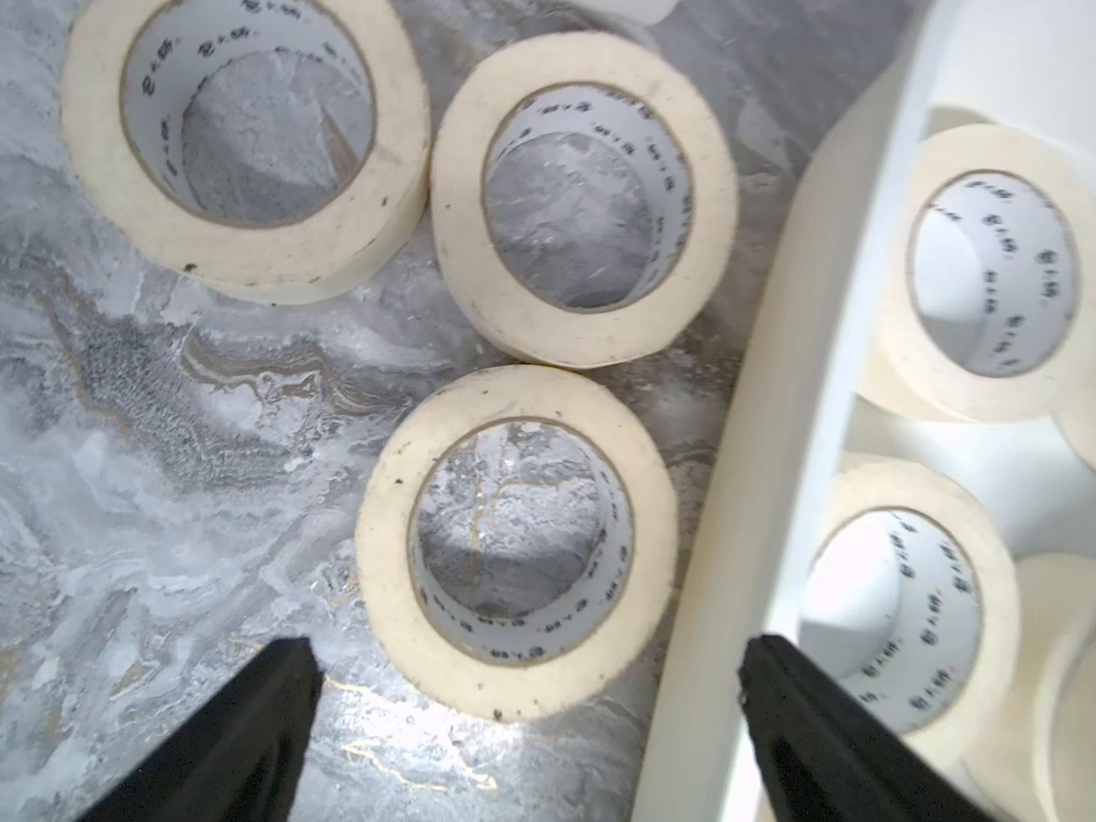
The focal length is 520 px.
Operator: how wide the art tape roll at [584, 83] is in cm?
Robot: About 11.4 cm
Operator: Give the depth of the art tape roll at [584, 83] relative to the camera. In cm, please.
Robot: About 19.3 cm
